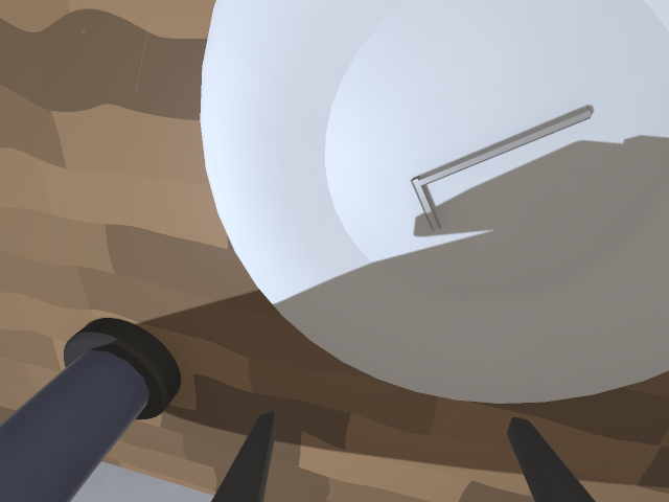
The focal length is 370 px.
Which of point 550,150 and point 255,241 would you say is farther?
point 255,241

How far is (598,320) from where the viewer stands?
0.185 m

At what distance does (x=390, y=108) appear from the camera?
16.9cm

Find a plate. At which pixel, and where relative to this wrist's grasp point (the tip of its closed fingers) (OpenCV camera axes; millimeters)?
(514, 224), offset (70, -65, 68)

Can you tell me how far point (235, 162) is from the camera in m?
0.181

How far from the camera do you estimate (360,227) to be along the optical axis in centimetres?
19.9

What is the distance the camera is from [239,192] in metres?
0.188

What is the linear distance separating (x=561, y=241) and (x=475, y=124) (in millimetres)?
71

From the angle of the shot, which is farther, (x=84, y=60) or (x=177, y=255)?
(x=177, y=255)

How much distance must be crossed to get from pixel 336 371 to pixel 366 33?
20.2 cm

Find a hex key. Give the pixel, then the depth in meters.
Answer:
[488,155], 0.164 meters

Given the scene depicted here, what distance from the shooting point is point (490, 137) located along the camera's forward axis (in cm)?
16.5

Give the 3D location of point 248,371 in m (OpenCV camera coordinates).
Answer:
(-0.064, 0.090, 0.275)

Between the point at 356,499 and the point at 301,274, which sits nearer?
the point at 301,274

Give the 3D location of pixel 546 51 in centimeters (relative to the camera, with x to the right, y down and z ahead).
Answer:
(8.4, -7.9, 14.7)

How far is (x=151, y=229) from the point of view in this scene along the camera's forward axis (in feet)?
0.773

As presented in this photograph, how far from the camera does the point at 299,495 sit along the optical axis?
33.4cm

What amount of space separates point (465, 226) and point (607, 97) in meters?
0.076

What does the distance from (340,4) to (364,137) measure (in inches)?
2.14
